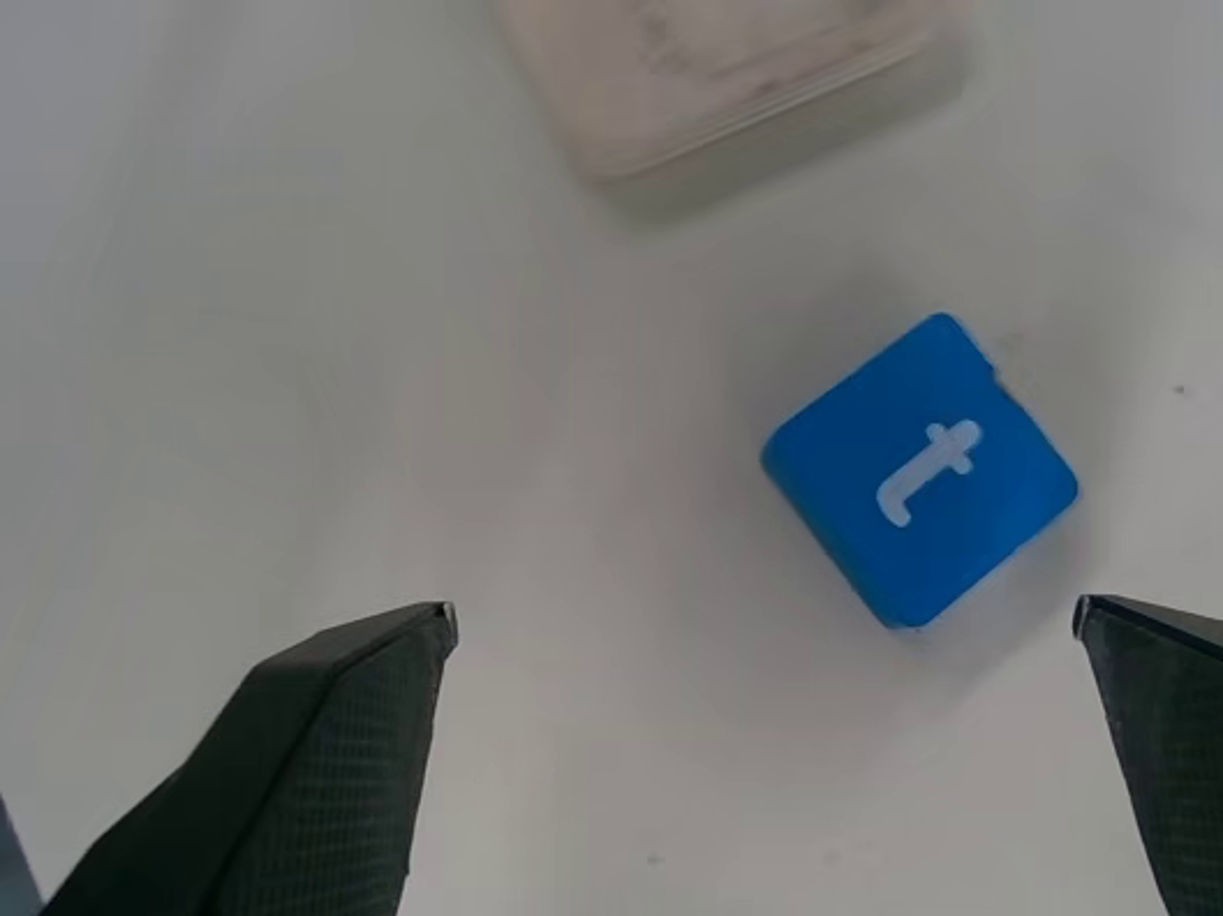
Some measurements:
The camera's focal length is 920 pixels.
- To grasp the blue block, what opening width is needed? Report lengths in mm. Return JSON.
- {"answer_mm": 31}
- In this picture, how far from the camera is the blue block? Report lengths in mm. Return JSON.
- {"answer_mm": 117}
